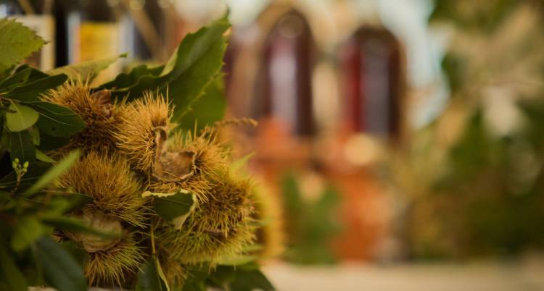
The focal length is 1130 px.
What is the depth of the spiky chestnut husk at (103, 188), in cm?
88.5
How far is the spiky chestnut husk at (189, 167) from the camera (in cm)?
91.0
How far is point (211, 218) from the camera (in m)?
0.914
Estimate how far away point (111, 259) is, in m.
0.902
